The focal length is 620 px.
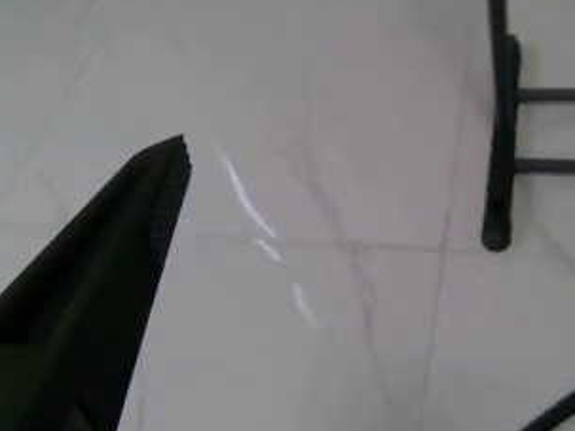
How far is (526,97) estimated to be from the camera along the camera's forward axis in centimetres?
92.2

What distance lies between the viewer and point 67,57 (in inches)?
51.64

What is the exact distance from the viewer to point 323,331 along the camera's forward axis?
2.723ft

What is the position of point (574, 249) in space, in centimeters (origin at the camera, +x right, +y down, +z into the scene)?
(38.3, 4.7, 78.0)

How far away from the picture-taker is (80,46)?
4.348 ft

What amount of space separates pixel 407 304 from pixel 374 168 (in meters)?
0.236

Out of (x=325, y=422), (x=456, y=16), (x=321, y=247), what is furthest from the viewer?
(x=456, y=16)

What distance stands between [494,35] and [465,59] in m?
0.277

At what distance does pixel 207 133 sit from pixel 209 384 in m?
0.440

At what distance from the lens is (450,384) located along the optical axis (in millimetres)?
743

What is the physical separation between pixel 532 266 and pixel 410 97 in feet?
1.189

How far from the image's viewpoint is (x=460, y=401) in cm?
72.9

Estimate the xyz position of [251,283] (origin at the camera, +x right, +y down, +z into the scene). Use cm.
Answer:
(-4.6, 9.6, 90.2)

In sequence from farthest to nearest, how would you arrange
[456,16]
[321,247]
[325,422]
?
[456,16] → [321,247] → [325,422]

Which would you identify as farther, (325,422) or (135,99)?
(135,99)

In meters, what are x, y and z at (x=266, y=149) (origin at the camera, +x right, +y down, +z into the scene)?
(-0.030, -0.111, 1.030)

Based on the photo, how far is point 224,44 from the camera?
1205 mm

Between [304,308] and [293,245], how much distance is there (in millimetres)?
102

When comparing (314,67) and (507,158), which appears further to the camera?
(314,67)

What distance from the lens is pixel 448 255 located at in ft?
2.732

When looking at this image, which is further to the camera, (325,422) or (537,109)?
(537,109)

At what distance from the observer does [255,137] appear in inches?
41.47

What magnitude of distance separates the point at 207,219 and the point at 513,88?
0.520m
